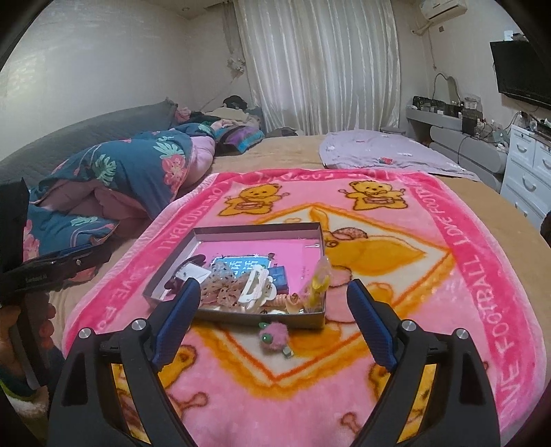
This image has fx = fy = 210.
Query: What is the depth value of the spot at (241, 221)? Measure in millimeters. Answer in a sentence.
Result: The spot at (241, 221) sits 549 millimeters from the camera.
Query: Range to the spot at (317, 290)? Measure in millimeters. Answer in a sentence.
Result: Seen from the camera, the spot at (317, 290) lies at a depth of 266 millimeters.
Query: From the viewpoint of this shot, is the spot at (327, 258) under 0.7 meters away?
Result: Yes
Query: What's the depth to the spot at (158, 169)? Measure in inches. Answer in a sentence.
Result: The spot at (158, 169) appears at a camera distance of 23.6 inches.
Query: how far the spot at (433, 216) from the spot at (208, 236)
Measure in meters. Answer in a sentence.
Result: The spot at (433, 216) and the spot at (208, 236) sit about 0.575 meters from each other.
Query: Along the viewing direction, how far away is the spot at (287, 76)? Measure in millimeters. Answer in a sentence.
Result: The distance from the camera to the spot at (287, 76) is 2210 millimeters.
